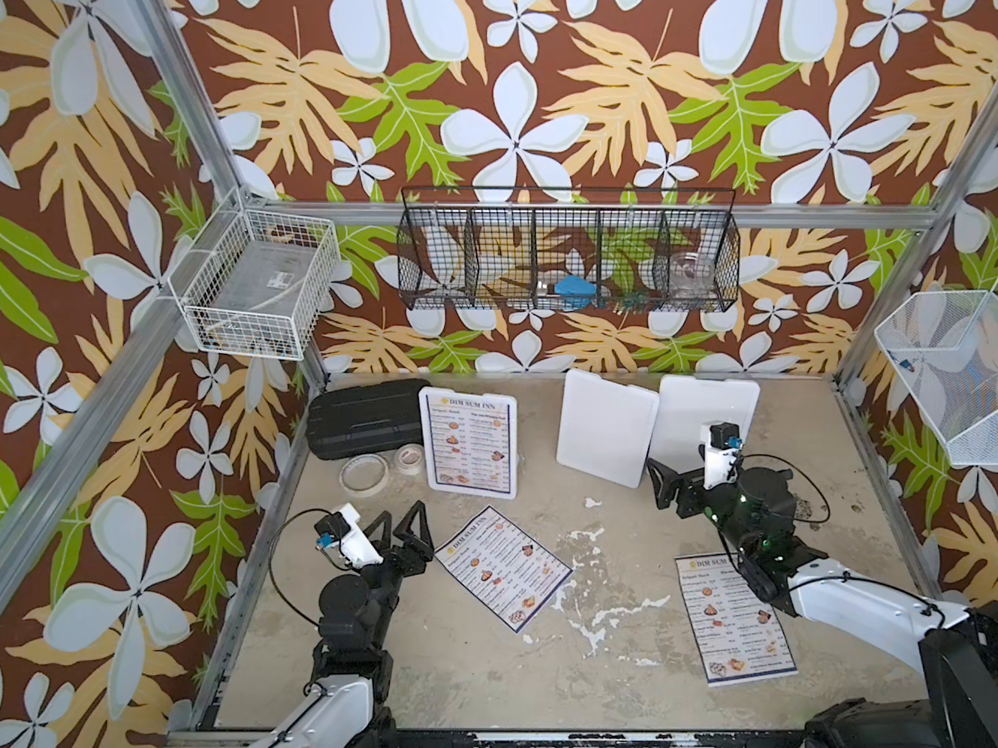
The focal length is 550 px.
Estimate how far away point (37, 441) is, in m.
0.581
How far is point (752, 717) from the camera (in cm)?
80.2
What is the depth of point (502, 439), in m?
0.956
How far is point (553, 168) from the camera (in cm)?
90.5
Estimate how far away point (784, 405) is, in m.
1.193
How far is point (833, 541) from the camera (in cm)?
98.4
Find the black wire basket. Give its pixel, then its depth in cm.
(495, 247), 101.1 cm
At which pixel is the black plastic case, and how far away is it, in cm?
(345, 421), 106.8 cm
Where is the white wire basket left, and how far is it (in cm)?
(254, 282), 86.3 cm
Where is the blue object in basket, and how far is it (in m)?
(575, 291), 0.958 m
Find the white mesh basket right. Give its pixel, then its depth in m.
(993, 380), 0.841 m
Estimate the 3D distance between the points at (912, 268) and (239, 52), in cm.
116.4
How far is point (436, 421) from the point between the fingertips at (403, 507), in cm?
18.3
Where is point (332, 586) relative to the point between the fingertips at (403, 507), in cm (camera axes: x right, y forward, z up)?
-3.5, -18.0, -6.8
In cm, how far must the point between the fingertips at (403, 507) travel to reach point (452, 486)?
20.4
